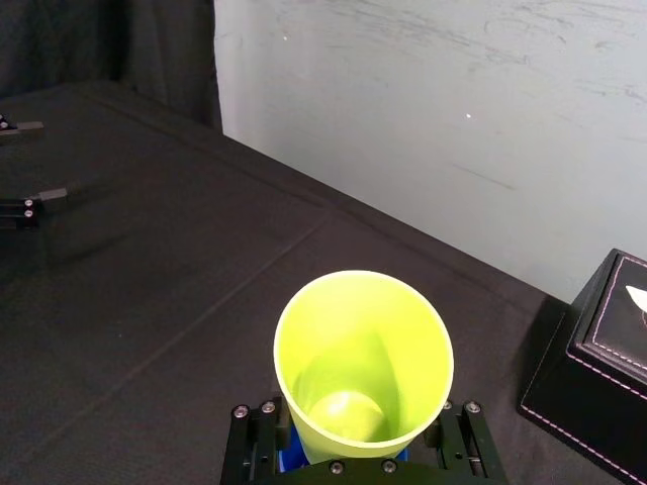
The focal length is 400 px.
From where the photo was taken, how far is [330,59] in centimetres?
75.1

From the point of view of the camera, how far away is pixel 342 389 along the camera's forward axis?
19.0 cm

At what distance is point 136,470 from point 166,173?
1.234ft

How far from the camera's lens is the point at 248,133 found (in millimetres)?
1021

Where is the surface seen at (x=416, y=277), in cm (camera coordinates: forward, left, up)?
(42.0, -9.3, -3.0)

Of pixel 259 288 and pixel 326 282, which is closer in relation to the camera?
pixel 326 282

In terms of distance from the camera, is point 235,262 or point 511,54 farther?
point 511,54

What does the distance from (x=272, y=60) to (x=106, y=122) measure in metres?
0.376

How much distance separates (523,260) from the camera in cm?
70.3

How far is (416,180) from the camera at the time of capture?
764mm

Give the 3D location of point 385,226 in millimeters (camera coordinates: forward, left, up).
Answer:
(478, -70, 26)

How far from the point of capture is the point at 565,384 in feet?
0.889

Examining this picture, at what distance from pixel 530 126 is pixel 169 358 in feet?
1.876

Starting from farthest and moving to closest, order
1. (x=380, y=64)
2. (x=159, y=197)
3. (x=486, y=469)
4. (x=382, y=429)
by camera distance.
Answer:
(x=380, y=64)
(x=159, y=197)
(x=382, y=429)
(x=486, y=469)

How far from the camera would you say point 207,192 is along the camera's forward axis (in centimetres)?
50.6

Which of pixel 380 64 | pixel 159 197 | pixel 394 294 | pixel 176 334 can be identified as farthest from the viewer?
pixel 380 64

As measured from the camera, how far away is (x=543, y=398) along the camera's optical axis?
0.292 metres

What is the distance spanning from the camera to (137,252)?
420mm

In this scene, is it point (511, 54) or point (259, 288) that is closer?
point (259, 288)

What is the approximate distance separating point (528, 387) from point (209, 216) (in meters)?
0.372

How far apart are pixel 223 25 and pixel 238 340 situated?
0.803 m

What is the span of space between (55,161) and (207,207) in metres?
0.240

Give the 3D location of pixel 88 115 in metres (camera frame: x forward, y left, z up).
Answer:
(0.640, 0.388, 0.216)
